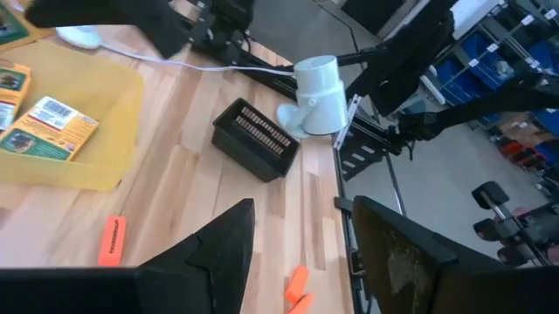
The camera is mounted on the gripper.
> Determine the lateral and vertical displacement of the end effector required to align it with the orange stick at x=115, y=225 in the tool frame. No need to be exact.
9 inches left and 6 inches down.
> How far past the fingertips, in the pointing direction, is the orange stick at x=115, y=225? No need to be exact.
Estimated 8 inches.
